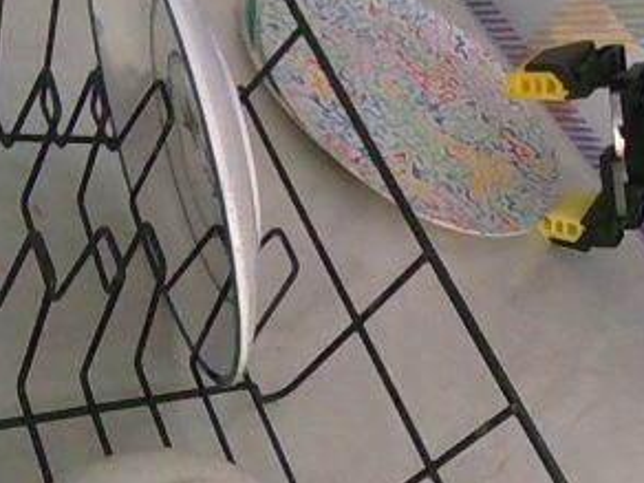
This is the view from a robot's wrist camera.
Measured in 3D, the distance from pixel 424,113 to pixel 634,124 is 15.4 centimeters.
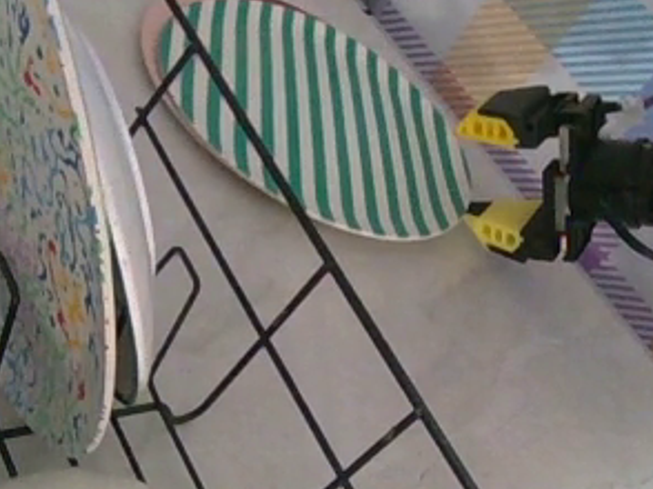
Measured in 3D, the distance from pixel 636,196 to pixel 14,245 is 40.2 centimeters.
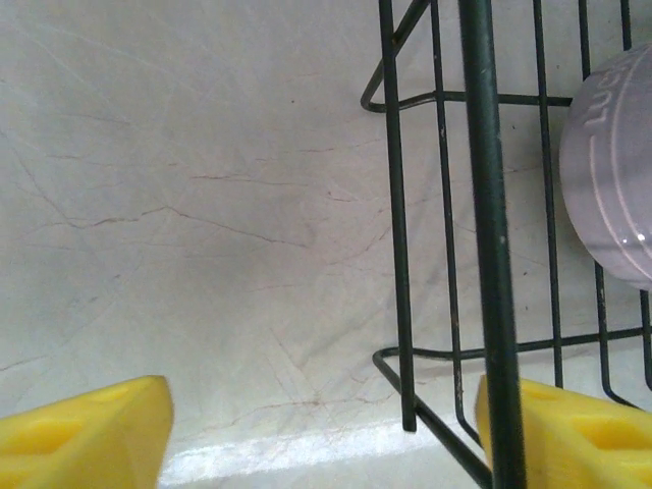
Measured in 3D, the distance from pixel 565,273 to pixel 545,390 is 15.0 centimeters.
